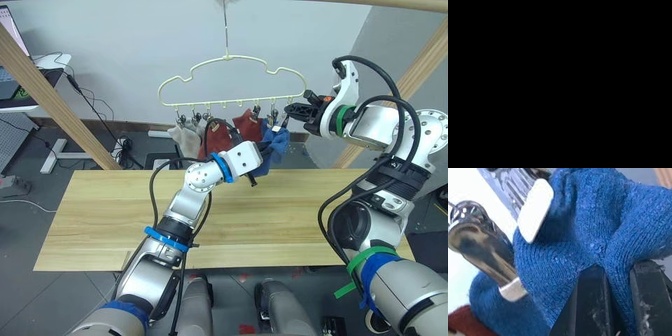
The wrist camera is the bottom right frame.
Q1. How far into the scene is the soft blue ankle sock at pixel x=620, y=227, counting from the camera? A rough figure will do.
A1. About 10 cm.

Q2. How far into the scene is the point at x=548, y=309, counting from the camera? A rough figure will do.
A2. About 11 cm.

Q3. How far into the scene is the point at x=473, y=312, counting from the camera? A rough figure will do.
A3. About 15 cm.

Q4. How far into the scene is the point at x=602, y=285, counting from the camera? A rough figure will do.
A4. About 9 cm.

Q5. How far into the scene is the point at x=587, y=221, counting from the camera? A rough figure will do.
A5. About 10 cm.

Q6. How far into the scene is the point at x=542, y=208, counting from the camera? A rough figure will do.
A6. About 10 cm.

